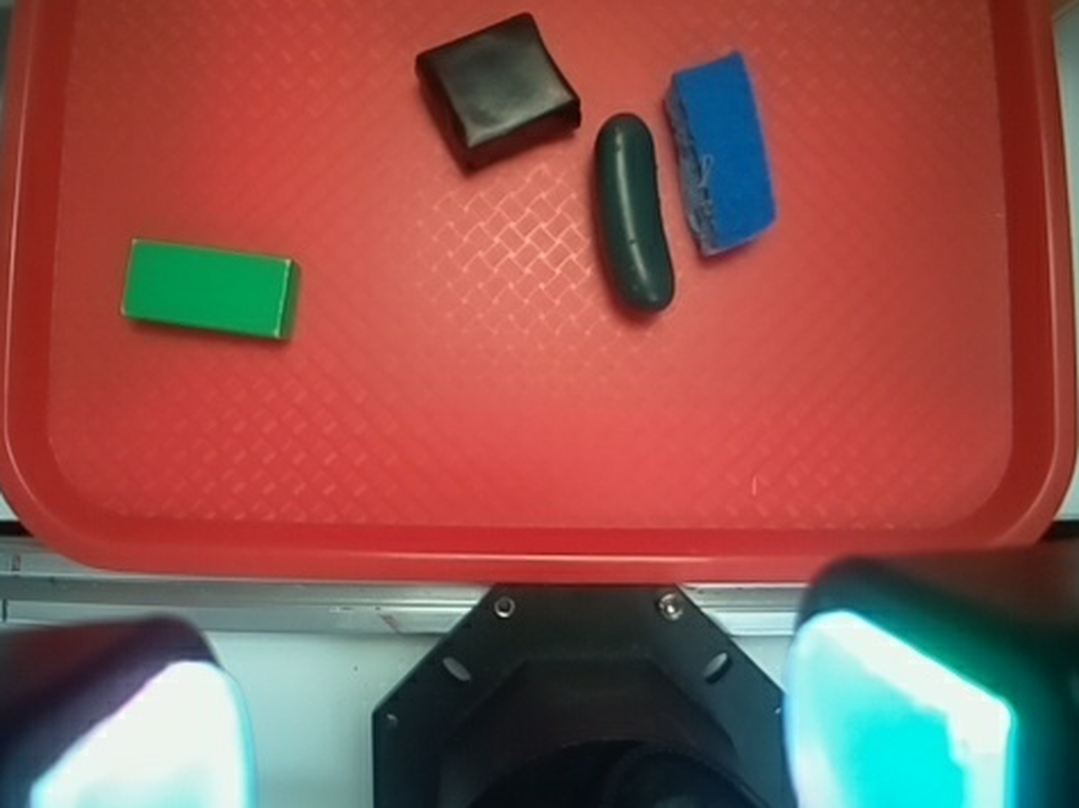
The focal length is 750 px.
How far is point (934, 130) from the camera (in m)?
0.28
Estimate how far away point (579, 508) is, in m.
0.28
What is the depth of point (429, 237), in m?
0.28
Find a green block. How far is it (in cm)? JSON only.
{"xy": [215, 290], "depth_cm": 26.4}
